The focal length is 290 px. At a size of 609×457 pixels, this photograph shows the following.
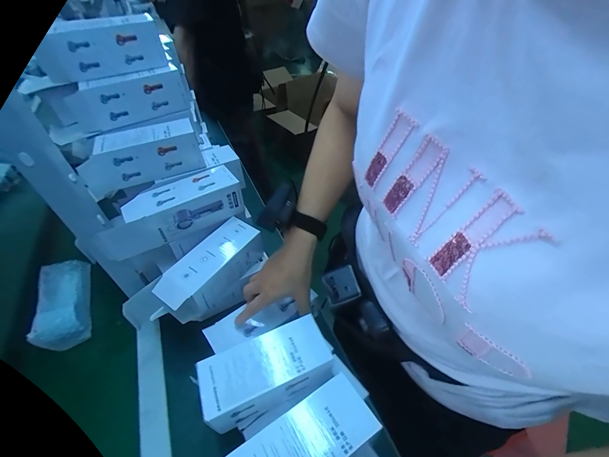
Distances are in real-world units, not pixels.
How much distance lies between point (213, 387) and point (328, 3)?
0.429 metres

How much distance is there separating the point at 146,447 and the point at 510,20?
1.954 ft

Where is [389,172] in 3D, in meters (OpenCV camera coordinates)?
(0.056, -0.037, 0.189)

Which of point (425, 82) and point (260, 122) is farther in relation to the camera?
point (260, 122)

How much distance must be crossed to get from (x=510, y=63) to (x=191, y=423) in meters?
0.554

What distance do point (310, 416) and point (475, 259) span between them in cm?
27.7

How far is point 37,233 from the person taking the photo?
0.744 meters

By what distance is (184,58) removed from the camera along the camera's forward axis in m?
0.944

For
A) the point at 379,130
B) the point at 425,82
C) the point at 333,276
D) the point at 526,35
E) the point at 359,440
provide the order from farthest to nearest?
the point at 333,276
the point at 359,440
the point at 379,130
the point at 425,82
the point at 526,35

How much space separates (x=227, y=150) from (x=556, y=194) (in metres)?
0.563

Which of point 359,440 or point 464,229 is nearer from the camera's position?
point 464,229

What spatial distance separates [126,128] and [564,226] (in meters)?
0.601

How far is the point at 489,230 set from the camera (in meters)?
0.143

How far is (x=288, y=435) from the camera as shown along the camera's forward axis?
12.24 inches

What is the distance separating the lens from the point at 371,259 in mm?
321

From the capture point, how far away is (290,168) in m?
2.047

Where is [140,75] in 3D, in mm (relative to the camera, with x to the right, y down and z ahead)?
(-283, -264, 493)

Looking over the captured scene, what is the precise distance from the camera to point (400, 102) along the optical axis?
0.570ft

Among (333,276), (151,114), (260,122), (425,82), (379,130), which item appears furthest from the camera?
(260,122)

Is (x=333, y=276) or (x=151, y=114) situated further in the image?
(x=151, y=114)

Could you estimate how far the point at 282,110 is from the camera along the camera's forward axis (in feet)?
6.897

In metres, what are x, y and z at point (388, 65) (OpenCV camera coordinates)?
(0.055, -0.107, 0.187)

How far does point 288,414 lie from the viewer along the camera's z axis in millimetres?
324
